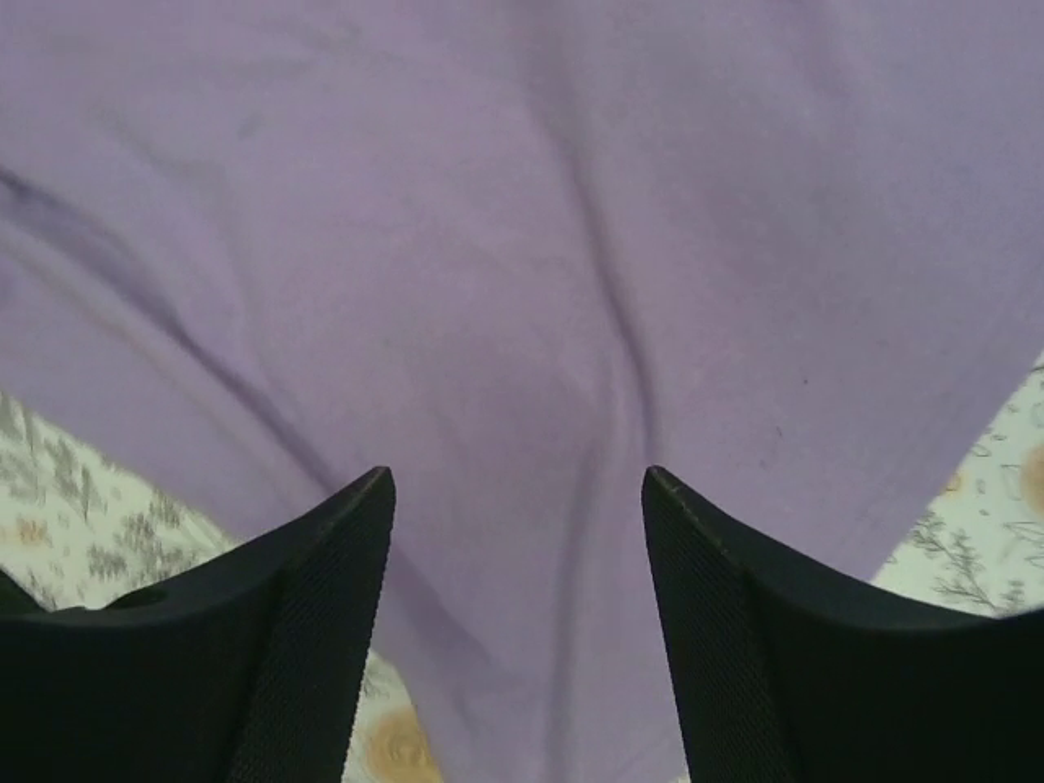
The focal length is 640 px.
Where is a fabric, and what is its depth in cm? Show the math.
Pixel: (516, 253)
Edges: (12, 391), (1008, 391)
Apparent span = 1008 - 12 = 996 px
Actual span ≈ 41.8 cm
Depth = focal length × actual span / apparent span = 640 × 41.8 / 996 = 26.9 cm
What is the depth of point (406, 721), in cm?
28.0
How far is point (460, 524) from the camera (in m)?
0.271
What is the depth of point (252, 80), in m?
0.259
